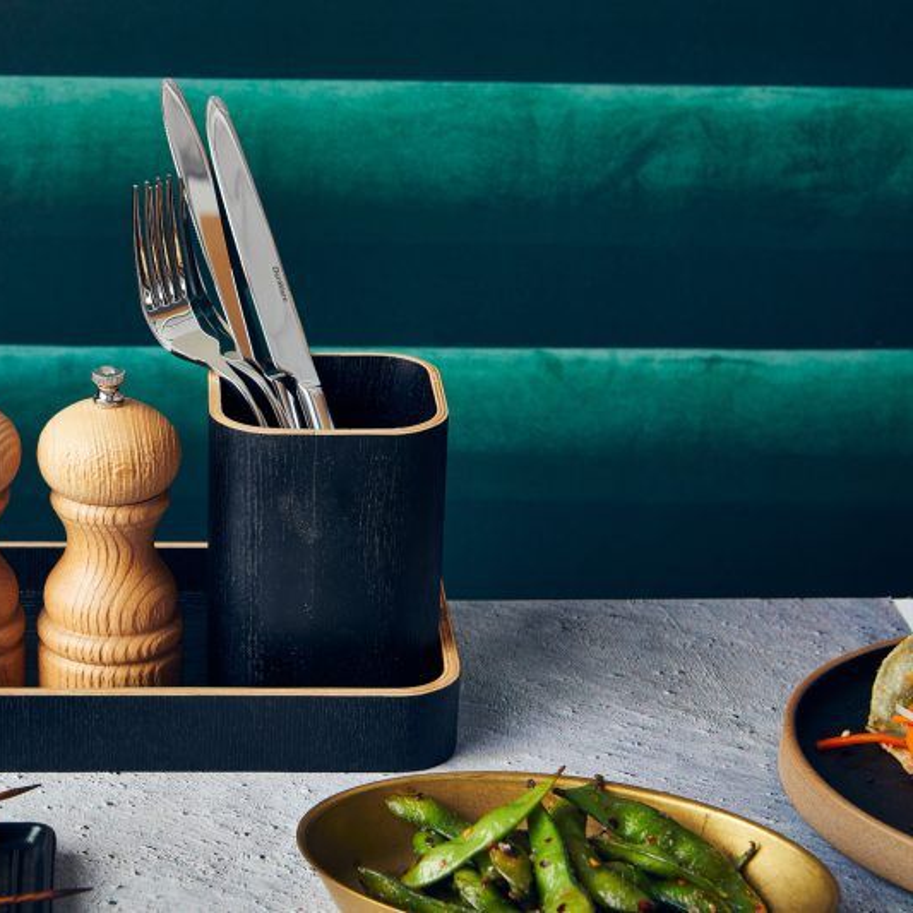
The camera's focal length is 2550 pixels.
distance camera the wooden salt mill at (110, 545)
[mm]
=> 946mm
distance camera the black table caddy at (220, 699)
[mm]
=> 935mm
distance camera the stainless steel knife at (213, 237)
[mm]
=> 955mm
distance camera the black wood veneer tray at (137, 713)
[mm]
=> 938mm
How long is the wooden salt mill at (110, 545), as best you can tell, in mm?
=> 118mm
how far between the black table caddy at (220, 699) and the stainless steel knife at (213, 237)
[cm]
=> 17cm
